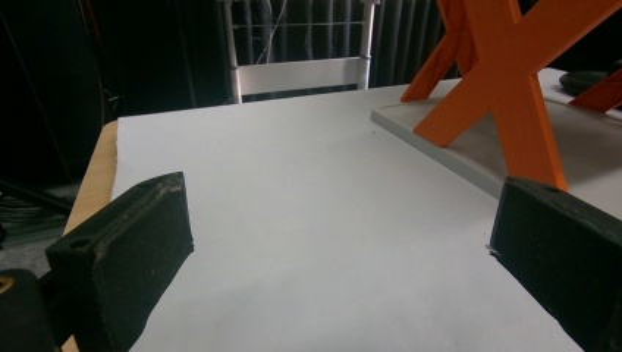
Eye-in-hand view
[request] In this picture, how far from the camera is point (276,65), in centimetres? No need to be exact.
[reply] 174
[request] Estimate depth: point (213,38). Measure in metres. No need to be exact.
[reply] 1.71
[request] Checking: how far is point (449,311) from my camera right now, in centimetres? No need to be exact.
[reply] 15
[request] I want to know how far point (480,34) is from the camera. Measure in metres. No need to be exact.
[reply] 0.21
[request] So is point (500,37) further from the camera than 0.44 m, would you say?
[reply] No
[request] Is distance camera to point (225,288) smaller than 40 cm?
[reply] Yes
